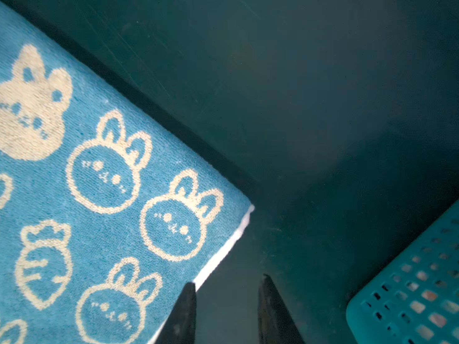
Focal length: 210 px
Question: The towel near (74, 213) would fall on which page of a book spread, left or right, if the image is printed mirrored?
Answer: Right.

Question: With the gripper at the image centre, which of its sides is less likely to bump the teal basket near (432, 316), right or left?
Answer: Left.

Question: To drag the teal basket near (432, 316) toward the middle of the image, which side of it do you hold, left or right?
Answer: Left.

